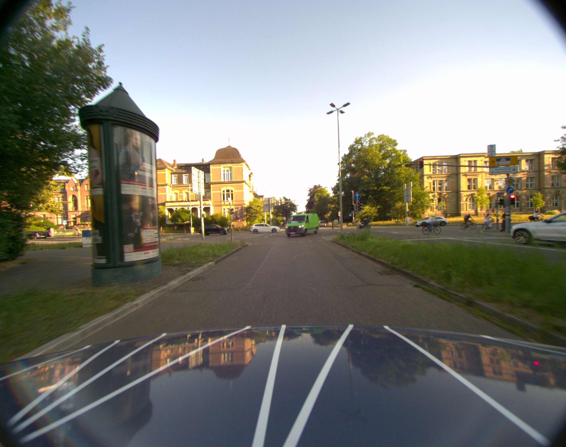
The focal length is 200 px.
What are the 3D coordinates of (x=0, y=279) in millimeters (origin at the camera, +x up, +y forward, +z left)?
(-1722, 6366, 9081)

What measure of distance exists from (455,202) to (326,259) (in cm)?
5767

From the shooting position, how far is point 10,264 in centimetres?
838

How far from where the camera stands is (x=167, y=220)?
44890 millimetres

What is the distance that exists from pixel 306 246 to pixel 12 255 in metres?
13.6

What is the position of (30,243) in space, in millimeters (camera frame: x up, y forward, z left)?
(-802, 8897, 11370)

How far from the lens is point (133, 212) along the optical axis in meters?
5.10

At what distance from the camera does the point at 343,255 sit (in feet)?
31.3

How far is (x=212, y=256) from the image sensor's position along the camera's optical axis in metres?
9.29

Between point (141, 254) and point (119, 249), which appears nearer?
point (119, 249)

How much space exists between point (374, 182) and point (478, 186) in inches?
937

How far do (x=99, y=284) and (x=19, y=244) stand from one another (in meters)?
7.79

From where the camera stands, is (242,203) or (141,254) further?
(242,203)

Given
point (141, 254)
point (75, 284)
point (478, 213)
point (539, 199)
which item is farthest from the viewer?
point (478, 213)

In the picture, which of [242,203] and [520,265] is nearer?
[520,265]

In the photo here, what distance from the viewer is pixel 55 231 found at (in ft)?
131

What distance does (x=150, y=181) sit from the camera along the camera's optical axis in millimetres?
5660

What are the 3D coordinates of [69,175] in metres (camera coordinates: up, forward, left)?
(2.29, 9.07, 9.80)

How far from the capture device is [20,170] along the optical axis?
708 centimetres

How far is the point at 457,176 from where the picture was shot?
4900 cm

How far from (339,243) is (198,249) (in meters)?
8.52

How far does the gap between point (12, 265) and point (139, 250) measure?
8124 mm

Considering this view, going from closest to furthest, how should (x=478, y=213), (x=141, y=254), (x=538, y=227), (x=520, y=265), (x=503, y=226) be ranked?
1. (x=520, y=265)
2. (x=141, y=254)
3. (x=538, y=227)
4. (x=503, y=226)
5. (x=478, y=213)
